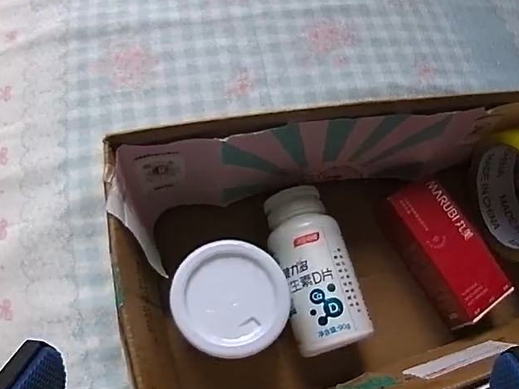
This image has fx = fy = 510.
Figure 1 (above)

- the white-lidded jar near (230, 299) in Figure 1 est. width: 69 millimetres
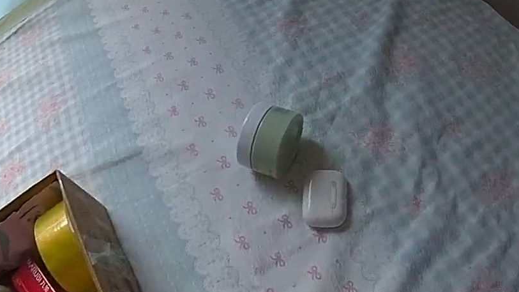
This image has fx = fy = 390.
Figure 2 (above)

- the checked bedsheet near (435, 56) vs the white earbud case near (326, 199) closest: the white earbud case
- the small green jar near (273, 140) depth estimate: 360 millimetres
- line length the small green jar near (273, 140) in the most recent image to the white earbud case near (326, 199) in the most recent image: 79 millimetres
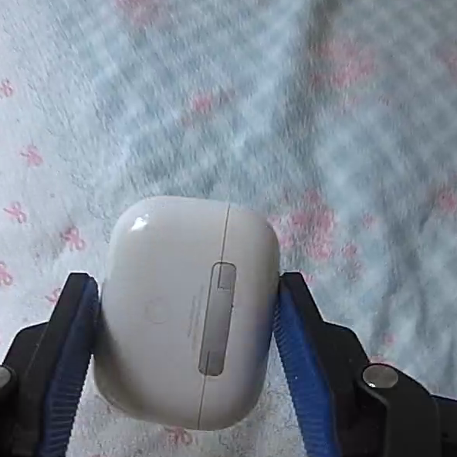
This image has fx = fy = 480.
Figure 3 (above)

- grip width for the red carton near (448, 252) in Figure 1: 57 millimetres
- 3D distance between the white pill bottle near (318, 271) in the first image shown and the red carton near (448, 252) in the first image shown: 94 millimetres
